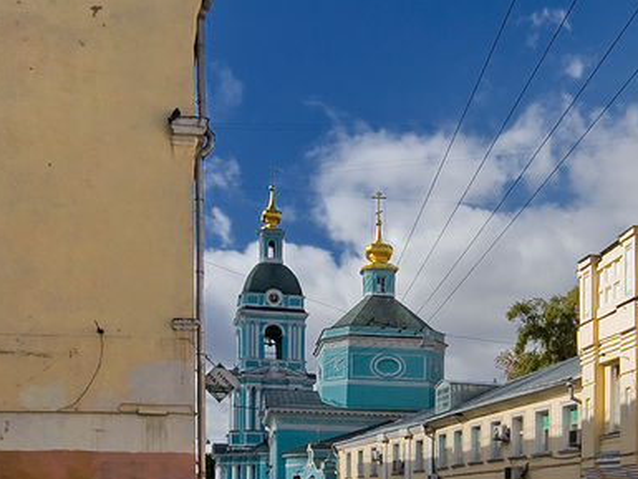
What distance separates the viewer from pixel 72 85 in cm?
1990

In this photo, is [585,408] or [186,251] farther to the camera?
[585,408]

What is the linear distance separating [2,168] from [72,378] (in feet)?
11.1

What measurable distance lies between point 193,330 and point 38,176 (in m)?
3.36

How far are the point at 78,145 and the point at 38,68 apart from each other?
52.4 inches

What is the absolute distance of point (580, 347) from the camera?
31633 mm

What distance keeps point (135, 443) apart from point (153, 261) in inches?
110

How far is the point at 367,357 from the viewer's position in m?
78.5

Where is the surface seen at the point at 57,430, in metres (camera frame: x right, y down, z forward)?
(-3.91, 2.84, 19.23)

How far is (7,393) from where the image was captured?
19139 millimetres

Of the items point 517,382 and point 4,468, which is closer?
point 4,468

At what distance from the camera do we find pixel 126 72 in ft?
66.1

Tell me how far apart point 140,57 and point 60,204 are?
8.73 feet

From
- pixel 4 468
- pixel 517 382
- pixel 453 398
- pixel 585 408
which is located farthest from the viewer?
pixel 453 398

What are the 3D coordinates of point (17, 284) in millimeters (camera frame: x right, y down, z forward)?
(-4565, 675, 19421)

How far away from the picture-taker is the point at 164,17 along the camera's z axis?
802 inches

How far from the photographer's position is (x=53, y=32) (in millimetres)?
19866

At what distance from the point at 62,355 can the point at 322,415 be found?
195 feet

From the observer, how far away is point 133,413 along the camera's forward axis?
64.3 feet

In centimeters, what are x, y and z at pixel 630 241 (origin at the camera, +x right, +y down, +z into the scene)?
(683, 3, 2820)

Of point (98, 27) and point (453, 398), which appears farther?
point (453, 398)

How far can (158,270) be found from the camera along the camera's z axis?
20.0m

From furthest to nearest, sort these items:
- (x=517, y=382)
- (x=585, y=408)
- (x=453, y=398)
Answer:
(x=453, y=398)
(x=517, y=382)
(x=585, y=408)
